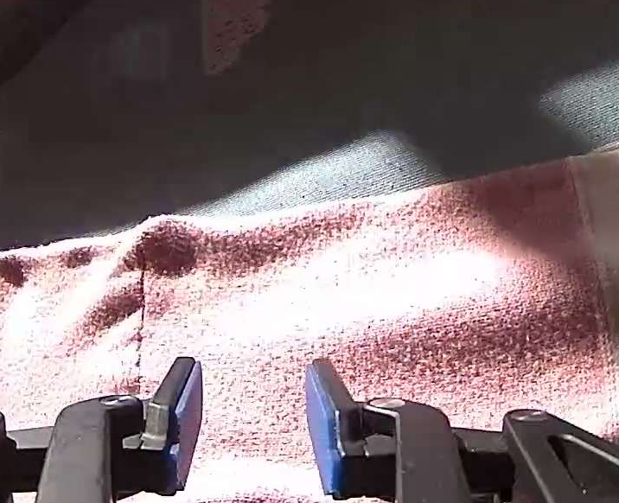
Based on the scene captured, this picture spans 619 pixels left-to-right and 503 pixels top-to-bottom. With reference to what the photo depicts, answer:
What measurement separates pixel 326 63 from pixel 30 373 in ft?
0.744

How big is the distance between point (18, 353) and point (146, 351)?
0.086 metres

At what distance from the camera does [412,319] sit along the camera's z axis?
0.219 meters

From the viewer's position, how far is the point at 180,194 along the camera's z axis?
12.96 inches

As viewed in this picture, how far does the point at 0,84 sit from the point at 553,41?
53.3cm

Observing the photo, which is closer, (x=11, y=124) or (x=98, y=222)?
(x=98, y=222)

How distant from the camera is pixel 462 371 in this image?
19.9 centimetres

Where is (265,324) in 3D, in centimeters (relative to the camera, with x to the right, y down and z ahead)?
(-1.7, 2.8, 24.5)

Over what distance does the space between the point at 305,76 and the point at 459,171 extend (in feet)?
0.423

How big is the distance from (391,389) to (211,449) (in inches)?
2.53

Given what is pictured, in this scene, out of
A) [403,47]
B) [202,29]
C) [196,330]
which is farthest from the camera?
[202,29]

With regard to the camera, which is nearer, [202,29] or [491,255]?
[491,255]

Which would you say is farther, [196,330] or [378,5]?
[378,5]

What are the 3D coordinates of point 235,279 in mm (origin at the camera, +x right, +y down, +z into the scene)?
(-31, 12, 268)

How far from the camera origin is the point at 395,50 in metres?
0.331

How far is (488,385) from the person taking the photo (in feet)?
0.629

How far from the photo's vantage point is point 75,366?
0.890 feet

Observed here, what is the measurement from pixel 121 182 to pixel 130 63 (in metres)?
0.150

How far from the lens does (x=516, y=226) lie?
0.228 meters

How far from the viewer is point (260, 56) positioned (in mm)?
384

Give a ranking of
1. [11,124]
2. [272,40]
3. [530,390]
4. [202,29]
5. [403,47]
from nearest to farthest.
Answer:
[530,390] < [403,47] < [272,40] < [202,29] < [11,124]

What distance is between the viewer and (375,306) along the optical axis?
0.231 metres

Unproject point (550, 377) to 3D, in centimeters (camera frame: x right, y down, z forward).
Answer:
(7.4, 3.8, 18.5)
